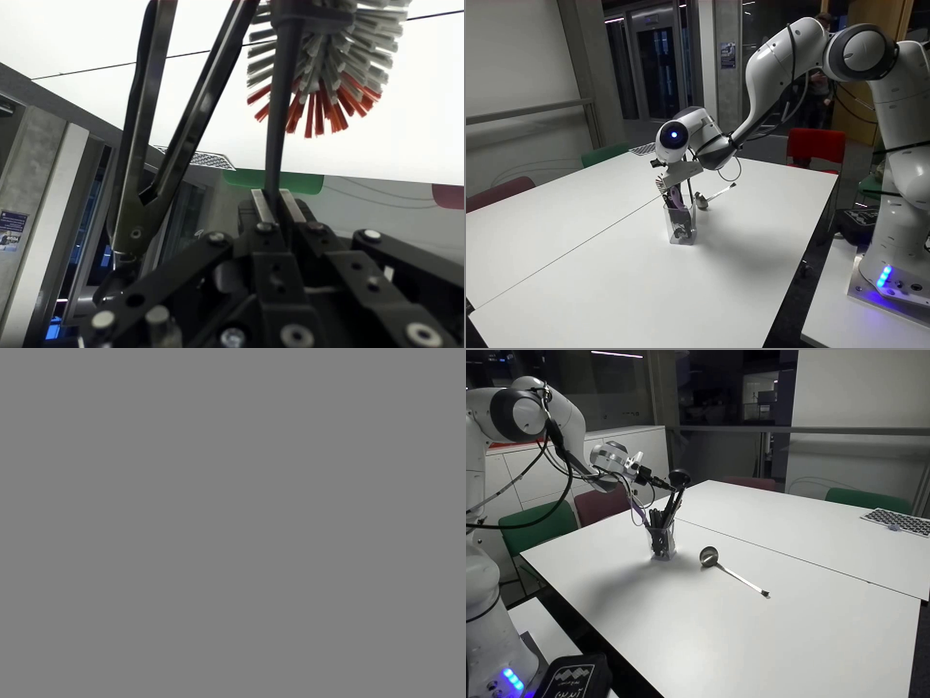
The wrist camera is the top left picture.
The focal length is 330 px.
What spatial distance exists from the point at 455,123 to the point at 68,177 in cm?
422.1

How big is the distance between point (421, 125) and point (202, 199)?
22.014 ft

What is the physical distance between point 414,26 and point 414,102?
0.691 feet

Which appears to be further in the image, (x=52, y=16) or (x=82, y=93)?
(x=82, y=93)

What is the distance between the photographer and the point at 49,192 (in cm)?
385.7

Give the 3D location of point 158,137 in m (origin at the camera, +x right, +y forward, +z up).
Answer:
(-0.267, 1.179, 0.132)

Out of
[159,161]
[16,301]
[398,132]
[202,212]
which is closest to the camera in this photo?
[398,132]

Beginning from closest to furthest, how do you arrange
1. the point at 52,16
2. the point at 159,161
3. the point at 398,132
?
1. the point at 52,16
2. the point at 398,132
3. the point at 159,161

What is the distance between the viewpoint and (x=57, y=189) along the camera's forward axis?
3.942 meters

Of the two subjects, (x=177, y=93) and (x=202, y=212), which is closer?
(x=177, y=93)

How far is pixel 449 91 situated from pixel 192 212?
261.57 inches

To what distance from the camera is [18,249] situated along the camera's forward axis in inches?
142.54

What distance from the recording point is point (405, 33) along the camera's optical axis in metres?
0.461

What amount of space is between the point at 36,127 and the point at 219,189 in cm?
272.5

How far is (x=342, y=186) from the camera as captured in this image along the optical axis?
6.441 feet

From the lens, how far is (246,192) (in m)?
2.100

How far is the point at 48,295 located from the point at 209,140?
4.207 meters

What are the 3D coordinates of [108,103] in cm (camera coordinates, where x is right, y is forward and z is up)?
(-36.5, 95.2, 20.8)

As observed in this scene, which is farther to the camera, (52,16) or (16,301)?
(16,301)

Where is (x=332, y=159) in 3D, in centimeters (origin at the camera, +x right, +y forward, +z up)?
(30.3, 102.6, 4.5)

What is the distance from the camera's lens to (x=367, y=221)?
1.885 m

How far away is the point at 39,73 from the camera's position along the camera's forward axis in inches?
32.73

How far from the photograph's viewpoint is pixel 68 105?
11.263 feet
